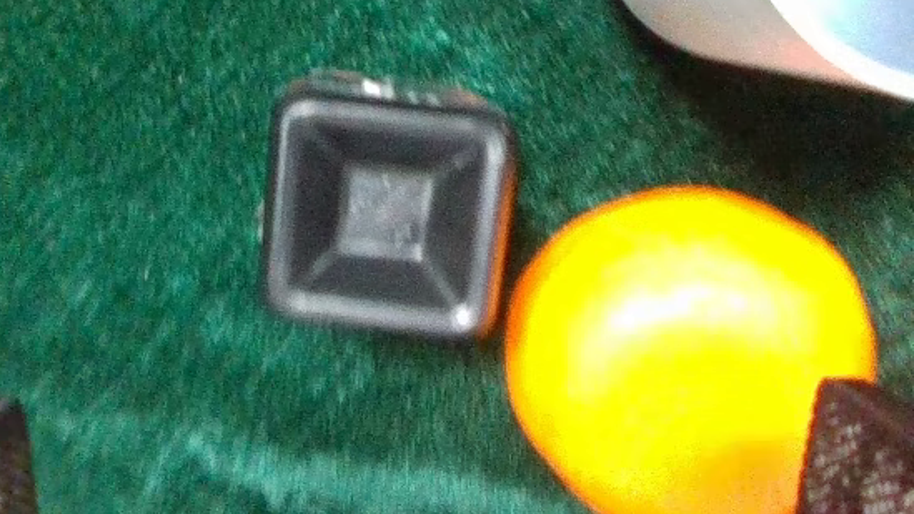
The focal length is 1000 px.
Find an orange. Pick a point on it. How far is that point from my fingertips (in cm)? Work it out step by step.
Where the fingertips would meet: pixel (416, 463), depth ≈ 12.0 cm
Orange: pixel (678, 325), depth ≈ 18.9 cm
Ahead = object depth − fingertip depth = 18.9 − 12.0 = 6.9 cm
Right of the fingertips ≈ 5.2 cm
Down from the fingertips ≈ -0.8 cm
Straight-line distance = √(ahead² + right² + down²) = √(6.9² + 5.2² + (-0.8)²) = 8.7 cm
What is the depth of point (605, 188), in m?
0.241
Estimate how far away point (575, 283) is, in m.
0.199
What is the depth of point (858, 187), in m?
0.242
